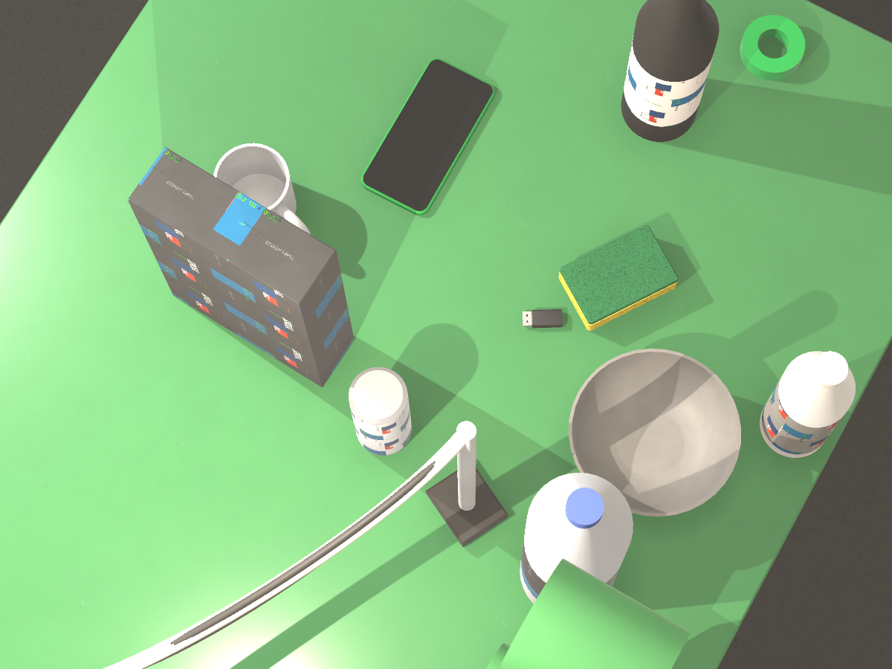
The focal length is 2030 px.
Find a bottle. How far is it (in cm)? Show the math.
Location: (575, 530)
Opposite edges: (525, 533), (627, 547)
Span in pixels = √((627 - 525)² + (547 - 533)²) = 103 px
Physical span ≈ 8.4 cm
Depth = focal length × physical span / span in pixels = 2030 × 8.4 / 103 = 165.6 cm
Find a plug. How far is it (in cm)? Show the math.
Location: (543, 318)
Opposite edges: (522, 318), (562, 318)
Span in pixels = 562 - 522 = 40 px
Physical span ≈ 3.8 cm
Depth = focal length × physical span / span in pixels = 2030 × 3.8 / 40 = 192.8 cm
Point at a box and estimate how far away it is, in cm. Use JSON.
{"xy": [244, 266], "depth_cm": 169.5}
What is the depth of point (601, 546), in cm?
164.0
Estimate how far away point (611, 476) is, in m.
1.912
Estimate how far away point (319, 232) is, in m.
1.994
